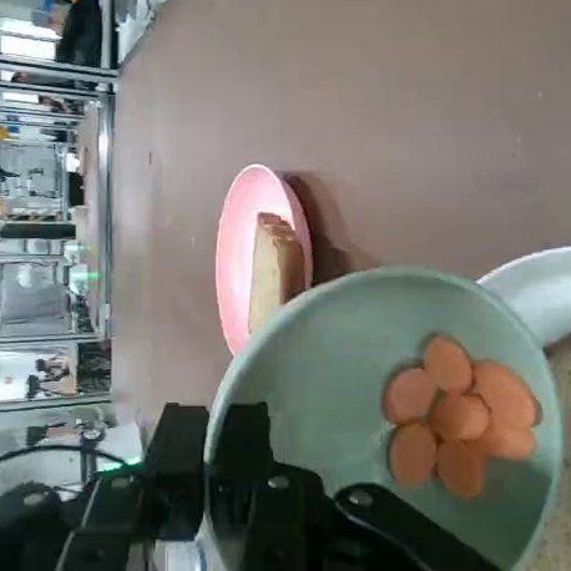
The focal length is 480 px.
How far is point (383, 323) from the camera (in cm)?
16.5
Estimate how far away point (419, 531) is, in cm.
8.8
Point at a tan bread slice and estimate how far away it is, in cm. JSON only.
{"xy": [277, 271], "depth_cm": 34.3}
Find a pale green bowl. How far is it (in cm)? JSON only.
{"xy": [322, 362], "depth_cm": 16.7}
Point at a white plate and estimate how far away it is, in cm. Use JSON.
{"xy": [560, 289], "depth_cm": 19.4}
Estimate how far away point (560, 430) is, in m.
0.149
